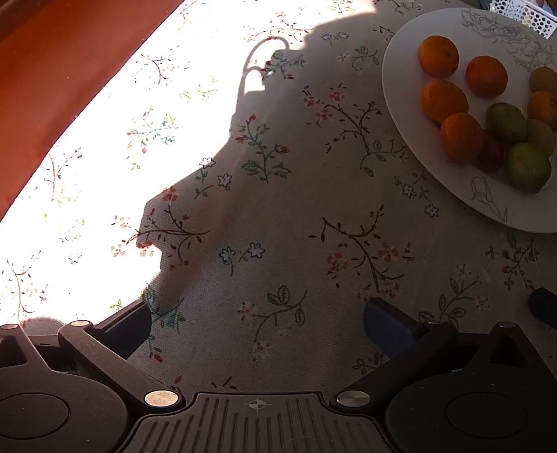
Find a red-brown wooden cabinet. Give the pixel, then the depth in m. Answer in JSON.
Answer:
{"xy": [37, 74], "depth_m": 0.175}

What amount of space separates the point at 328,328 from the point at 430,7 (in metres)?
0.330

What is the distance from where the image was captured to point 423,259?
0.165m

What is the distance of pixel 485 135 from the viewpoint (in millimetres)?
173

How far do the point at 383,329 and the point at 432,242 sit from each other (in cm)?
7.4

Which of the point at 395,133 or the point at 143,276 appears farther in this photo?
the point at 395,133

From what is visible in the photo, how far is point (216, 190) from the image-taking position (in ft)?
0.613

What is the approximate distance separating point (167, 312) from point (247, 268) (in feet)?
0.157

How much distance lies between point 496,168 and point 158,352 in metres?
0.227

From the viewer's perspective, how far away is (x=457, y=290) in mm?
155

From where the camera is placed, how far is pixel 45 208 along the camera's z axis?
0.187 meters

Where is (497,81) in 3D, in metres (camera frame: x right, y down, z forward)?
(0.152, -0.098, 0.172)

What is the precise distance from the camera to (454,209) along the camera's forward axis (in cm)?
17.6

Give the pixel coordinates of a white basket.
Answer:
(529,8)

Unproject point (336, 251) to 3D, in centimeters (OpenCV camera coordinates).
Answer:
(3.0, 1.3, 16.9)

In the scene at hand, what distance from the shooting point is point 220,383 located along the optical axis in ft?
0.463

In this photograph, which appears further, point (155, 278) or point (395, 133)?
point (395, 133)

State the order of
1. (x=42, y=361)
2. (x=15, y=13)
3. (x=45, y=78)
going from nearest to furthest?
(x=42, y=361), (x=15, y=13), (x=45, y=78)

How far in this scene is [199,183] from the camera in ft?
0.621

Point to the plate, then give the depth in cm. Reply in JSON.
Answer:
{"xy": [522, 210], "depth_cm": 17.1}
